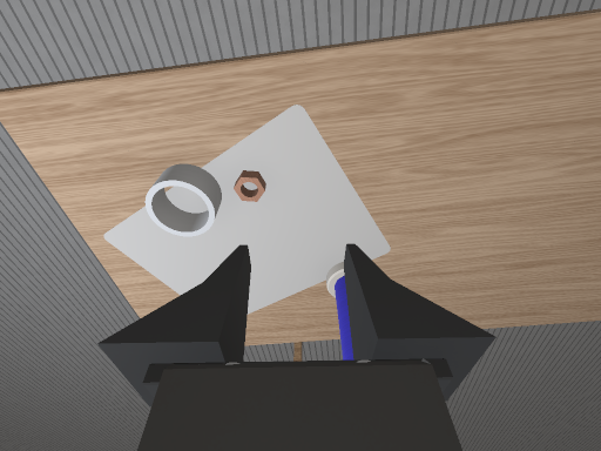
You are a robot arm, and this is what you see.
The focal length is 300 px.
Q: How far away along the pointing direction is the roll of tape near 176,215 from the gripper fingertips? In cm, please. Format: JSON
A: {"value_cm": 26.8}
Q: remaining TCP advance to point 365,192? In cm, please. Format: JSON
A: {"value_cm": 28.4}
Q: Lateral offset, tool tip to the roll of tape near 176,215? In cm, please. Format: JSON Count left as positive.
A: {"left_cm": 18.1}
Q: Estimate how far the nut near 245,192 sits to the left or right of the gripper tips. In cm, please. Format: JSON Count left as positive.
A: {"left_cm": 7.3}
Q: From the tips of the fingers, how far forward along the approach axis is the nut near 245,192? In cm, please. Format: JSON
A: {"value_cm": 27.6}
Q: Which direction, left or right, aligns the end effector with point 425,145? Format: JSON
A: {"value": "right"}
